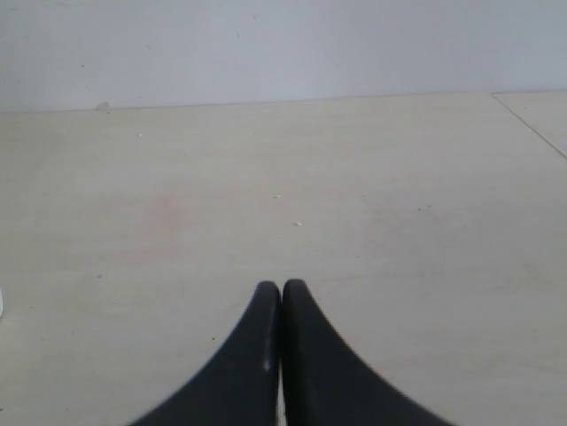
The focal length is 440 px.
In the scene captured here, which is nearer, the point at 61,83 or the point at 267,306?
the point at 267,306

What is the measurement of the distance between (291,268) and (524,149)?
0.36 m

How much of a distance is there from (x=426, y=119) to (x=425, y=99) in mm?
75

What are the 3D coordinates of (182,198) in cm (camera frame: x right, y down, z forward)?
(-10.7, 0.3, 47.2)

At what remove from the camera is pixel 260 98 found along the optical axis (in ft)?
2.23

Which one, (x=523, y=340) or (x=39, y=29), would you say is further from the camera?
(x=39, y=29)

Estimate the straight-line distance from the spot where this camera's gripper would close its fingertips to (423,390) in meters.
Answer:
0.21

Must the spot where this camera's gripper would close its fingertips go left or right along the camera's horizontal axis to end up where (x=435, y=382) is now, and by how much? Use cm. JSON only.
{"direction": "right", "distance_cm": 10.0}

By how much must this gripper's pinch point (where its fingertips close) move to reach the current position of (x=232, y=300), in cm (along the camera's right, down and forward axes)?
(-3.9, 5.2, 22.7)

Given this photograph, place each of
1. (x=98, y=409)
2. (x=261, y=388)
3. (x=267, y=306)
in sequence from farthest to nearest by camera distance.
1. (x=98, y=409)
2. (x=267, y=306)
3. (x=261, y=388)

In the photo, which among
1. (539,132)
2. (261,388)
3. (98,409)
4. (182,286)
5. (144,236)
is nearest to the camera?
(261,388)

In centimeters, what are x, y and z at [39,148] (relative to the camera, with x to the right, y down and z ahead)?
(-31.6, -6.1, 57.5)

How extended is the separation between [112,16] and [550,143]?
1.957 ft

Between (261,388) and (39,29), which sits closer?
(261,388)

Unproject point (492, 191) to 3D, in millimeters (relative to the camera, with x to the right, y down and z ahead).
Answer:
(224, -4, 470)

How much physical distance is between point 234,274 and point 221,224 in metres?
0.07

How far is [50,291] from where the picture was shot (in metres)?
0.36

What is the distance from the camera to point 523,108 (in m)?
0.66

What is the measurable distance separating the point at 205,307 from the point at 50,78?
481 millimetres

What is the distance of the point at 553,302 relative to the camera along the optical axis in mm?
338

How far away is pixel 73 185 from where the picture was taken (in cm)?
50.0

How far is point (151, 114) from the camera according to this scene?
2.181 ft

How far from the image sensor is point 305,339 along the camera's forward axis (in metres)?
0.09

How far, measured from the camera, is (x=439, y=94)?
0.70m

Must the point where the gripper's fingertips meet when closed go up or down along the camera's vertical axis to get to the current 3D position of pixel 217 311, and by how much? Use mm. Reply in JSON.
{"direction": "down", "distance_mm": 58}

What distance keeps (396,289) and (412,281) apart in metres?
0.02

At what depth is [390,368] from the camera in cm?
29.3
